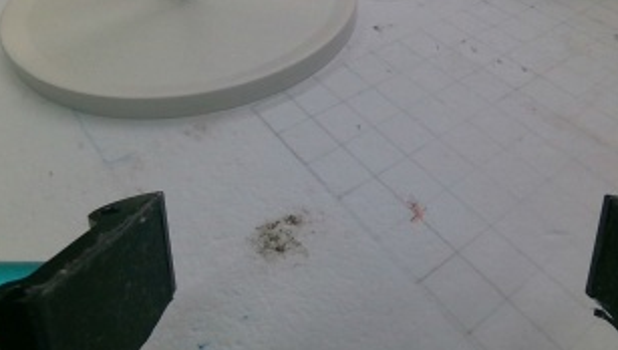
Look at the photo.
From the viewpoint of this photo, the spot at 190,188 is 18.5 centimeters away.
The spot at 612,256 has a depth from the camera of 8.4 centimeters.
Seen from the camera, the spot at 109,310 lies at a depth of 7.2 centimeters.
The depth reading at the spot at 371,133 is 20.2 centimeters.
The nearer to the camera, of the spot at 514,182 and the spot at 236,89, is the spot at 514,182.
